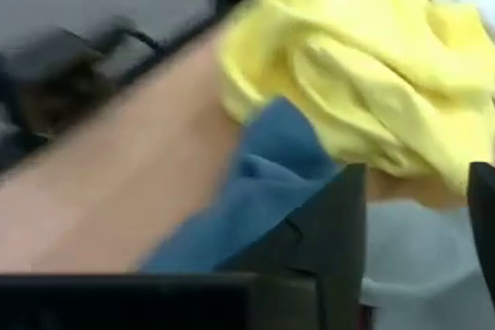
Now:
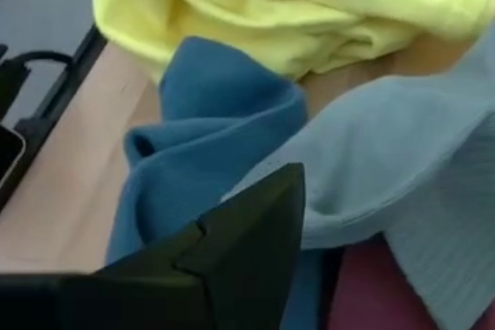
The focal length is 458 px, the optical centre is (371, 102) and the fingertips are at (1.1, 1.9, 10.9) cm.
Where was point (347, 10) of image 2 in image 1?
[397, 136]
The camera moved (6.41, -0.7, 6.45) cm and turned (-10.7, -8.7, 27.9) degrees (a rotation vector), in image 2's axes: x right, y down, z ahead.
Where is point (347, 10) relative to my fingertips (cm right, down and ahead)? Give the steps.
Match in image 1: (397, 136)
Lens distortion: small
With the camera's turn undone = (397, 136) rotated by (10.7, 8.7, -27.9) degrees = (458, 20)
Disparity in x = 458 − 347 = 111 px
Pixels from centre = 458 − 371 = 87 px
Depth = (focal length × move right − pixels from centre × move ahead) ÷ disparity = (458 × 6.41 − 87 × 6.45) ÷ 111 = (2935.78 − 561.15) ÷ 111 = 2374.63 ÷ 111 = 21.4 cm
Right of the camera = (x − centre x) × depth ÷ focal length = (347 − 371) × 21.4 ÷ 458 = -1.1 cm
Down from the camera = (y − centre y) × depth ÷ focal length = (10 − 102) × 21.4 ÷ 458 = -4.3 cm
Offset = (right, down, depth) − fingertips = (-1.1, -4.3, 21.4) − (1.1, 1.9, 10.9) = (-2.2, -6.2, 10.5) cm
Between the fingers? no
